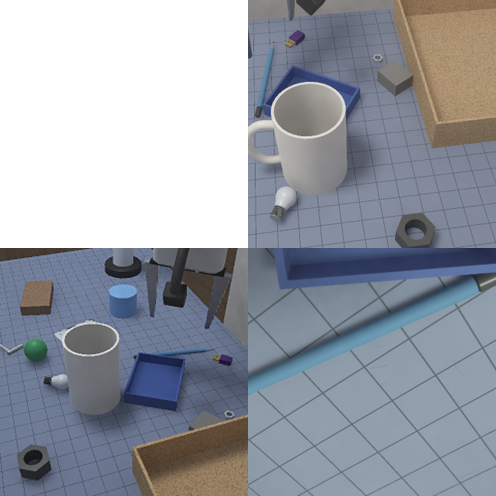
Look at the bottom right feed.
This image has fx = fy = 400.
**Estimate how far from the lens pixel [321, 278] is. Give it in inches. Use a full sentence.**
Pixel [321, 278] is at a depth of 5.4 in.

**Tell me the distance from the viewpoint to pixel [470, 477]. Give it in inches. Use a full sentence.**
Seen from the camera, pixel [470, 477] lies at a depth of 9.0 in.

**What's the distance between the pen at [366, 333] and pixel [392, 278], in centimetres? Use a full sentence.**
distance from the pen at [366, 333] to pixel [392, 278] is roughly 3.2 cm

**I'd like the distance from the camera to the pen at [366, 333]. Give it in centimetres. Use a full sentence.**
Looking through the camera, the pen at [366, 333] is about 16.6 cm away.

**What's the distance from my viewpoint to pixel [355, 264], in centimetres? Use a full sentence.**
In this image, the depth of pixel [355, 264] is roughly 14.9 cm.

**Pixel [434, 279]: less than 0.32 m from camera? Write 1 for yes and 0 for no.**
1

